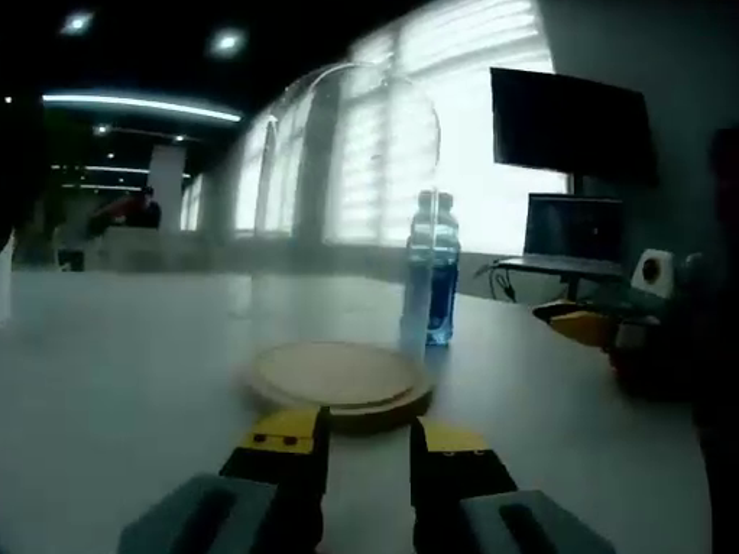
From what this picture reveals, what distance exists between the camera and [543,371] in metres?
0.313

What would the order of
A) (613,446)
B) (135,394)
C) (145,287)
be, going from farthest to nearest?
(145,287) > (135,394) > (613,446)

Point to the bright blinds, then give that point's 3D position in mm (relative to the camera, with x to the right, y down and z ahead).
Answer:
(457, 117), at (492, -900, 1512)

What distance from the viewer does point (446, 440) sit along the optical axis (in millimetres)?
89

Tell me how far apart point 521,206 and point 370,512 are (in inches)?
55.41

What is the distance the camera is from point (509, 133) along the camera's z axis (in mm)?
843

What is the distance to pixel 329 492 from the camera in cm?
13.0

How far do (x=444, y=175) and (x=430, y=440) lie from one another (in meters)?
1.681

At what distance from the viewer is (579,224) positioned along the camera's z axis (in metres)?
0.861

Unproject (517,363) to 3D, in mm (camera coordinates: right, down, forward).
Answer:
(186, 110, 344)

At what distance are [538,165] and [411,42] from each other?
1688 millimetres

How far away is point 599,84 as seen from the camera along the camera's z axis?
69.2cm

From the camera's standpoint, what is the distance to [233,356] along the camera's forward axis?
0.311 m

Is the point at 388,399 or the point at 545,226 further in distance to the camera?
the point at 545,226

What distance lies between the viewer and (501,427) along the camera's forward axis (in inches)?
7.77

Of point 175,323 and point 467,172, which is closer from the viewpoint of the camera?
point 175,323

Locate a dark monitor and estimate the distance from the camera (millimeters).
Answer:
[573, 125], 765 millimeters

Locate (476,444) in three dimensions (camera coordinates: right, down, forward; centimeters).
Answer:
(3.5, 5.5, 8.5)

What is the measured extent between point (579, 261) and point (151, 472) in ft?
3.501
